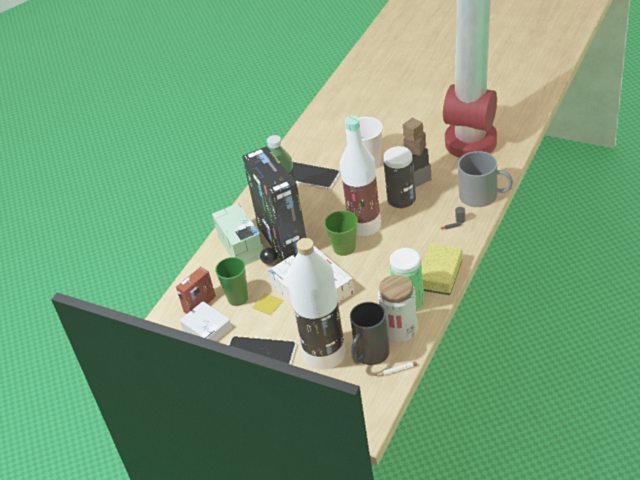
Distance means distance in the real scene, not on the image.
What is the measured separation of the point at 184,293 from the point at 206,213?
55.59 inches

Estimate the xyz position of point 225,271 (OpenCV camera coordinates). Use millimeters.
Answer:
(-204, 68, 2209)

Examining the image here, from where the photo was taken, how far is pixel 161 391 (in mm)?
1982

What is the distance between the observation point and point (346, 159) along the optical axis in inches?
86.81

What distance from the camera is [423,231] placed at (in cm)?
232.1

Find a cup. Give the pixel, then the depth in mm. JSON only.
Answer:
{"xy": [342, 232], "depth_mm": 2234}

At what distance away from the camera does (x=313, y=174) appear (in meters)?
2.50

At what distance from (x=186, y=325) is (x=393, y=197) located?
1.858 ft

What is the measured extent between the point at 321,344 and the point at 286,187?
0.35m

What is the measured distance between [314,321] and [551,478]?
1.02m

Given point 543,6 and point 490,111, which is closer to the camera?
point 490,111

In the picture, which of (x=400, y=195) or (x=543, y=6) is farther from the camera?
(x=543, y=6)

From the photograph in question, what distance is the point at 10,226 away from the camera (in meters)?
3.63

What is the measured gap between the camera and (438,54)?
9.251 ft

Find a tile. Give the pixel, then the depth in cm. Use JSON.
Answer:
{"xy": [267, 304], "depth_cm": 221.1}

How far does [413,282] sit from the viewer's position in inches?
82.17

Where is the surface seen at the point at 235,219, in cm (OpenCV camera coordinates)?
(-19.1, -4.6, 231.3)

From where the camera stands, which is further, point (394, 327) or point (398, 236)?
point (398, 236)

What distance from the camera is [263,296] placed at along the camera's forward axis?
2.23 meters
